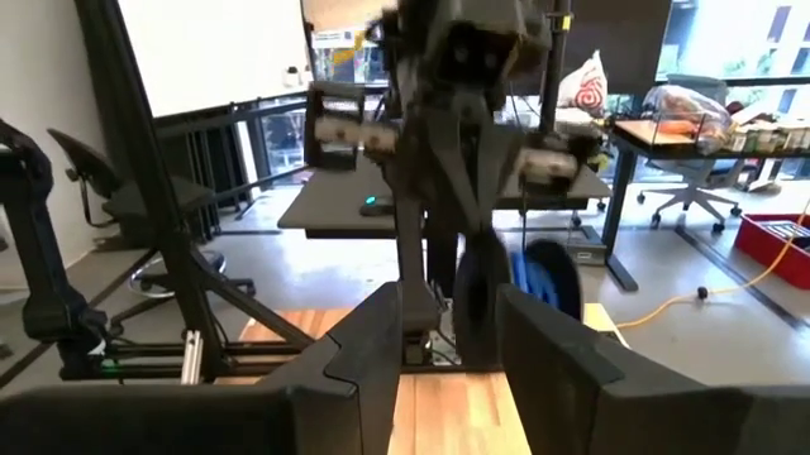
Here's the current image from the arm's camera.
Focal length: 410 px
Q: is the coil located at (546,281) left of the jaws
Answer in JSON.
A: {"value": false}
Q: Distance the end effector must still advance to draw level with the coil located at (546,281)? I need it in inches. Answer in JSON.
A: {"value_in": 2.8}
